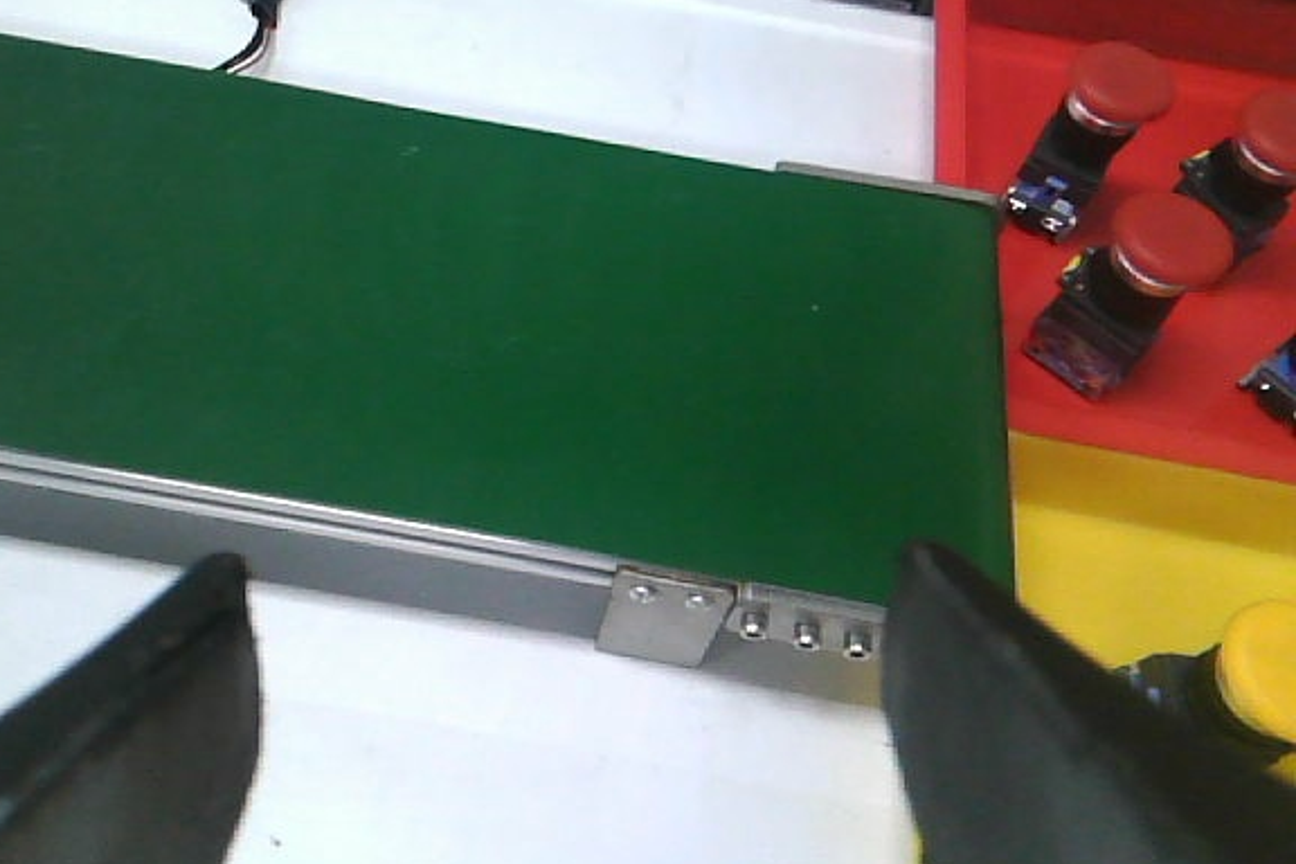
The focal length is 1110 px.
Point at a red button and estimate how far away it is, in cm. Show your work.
Position in the image: (1123, 84)
Opposite edges: (1069, 82), (1171, 82)
Size in the image = 1171 - 1069 = 102 px
True size: about 3.6 cm
Distance = focal length * true size / size in the image = 1110 * 3.6 / 102 = 39.2 cm
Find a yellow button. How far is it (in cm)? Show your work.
Position in the image: (1258, 649)
Opposite edges: (1256, 606), (1256, 730)
Size in the image = 730 - 606 = 124 px
True size: about 3.1 cm
Distance = focal length * true size / size in the image = 1110 * 3.1 / 124 = 27.8 cm
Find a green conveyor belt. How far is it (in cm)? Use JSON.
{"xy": [149, 266], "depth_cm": 33.9}
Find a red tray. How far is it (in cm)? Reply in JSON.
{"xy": [1018, 5], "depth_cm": 50.7}
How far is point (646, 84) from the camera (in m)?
0.490
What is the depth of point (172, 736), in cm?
9.0
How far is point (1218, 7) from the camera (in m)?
0.489
